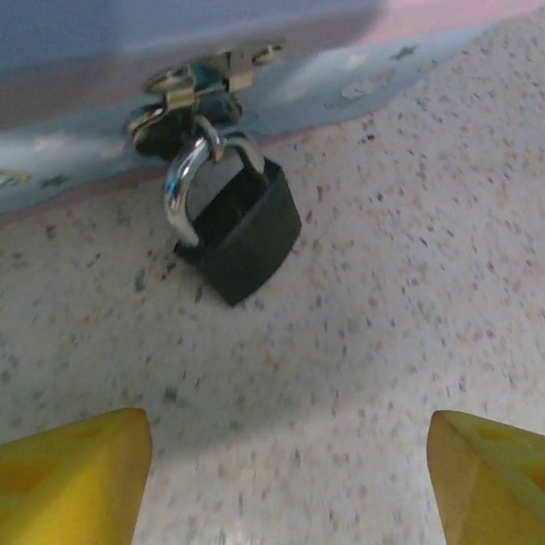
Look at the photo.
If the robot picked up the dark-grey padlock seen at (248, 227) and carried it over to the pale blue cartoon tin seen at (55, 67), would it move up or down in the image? up
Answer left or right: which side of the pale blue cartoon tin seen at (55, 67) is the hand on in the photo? right
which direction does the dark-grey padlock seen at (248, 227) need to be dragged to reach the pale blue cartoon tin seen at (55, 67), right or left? left
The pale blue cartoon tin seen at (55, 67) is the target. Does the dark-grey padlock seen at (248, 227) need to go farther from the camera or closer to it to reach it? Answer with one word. closer
